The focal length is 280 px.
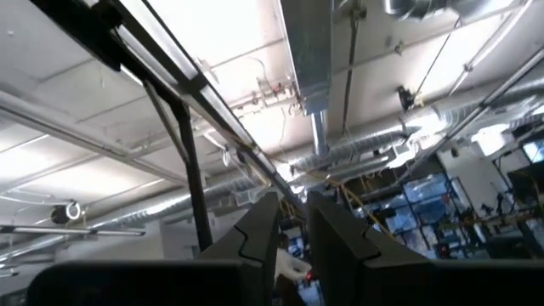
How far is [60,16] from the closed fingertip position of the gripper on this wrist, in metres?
0.741

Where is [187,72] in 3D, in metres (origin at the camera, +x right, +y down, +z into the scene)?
(-0.480, -0.481, 1.595)

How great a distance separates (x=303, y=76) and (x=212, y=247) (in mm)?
2931

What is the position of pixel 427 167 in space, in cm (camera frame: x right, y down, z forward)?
(341.7, 24.7, 596.7)

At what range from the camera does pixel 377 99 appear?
431.0 cm

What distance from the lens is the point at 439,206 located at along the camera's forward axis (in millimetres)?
5614

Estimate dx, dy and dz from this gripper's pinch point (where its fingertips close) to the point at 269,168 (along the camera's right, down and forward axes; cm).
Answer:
(-1.6, 15.1, 348.3)

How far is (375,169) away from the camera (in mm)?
5981

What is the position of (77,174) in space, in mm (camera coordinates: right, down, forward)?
(-2811, 277, 3991)

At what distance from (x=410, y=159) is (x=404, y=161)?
145 mm

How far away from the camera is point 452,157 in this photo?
5.618 m

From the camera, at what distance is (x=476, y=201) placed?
16.960 feet

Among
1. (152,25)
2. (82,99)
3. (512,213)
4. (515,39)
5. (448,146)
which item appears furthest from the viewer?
(448,146)

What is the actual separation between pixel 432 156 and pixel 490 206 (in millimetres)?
1398

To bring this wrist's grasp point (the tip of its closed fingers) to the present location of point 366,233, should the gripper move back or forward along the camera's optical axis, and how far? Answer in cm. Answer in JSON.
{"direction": "back", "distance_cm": 3.8}

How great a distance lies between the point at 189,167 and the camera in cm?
95.0

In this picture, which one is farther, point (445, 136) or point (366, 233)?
point (445, 136)

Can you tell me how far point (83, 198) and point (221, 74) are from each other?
357.7 cm

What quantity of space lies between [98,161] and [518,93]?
6.425 meters

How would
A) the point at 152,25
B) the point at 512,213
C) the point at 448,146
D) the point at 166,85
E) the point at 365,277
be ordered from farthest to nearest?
the point at 448,146
the point at 512,213
the point at 152,25
the point at 166,85
the point at 365,277

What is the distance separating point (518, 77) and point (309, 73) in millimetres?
2381

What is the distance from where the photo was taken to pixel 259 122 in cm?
392.9

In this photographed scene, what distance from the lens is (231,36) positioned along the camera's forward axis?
2.533 m

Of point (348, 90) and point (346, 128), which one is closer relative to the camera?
point (348, 90)

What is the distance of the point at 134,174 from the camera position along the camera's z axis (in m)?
4.468

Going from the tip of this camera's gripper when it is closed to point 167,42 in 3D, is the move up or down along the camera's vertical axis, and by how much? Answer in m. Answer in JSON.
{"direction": "up", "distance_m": 0.565}

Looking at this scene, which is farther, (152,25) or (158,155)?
(158,155)
